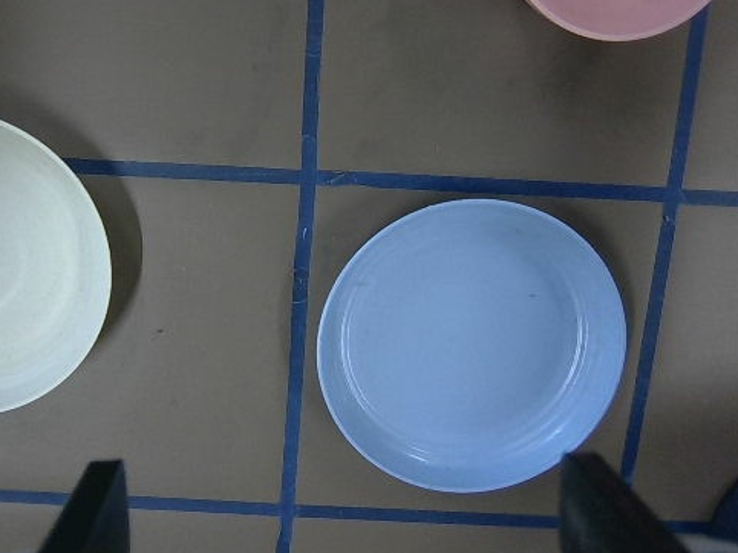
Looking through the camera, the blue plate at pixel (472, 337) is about 18.8 inches away.
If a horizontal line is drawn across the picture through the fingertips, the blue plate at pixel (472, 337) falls above it.
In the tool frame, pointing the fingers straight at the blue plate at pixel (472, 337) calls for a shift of 4.3 inches to the right and 2.2 inches down.
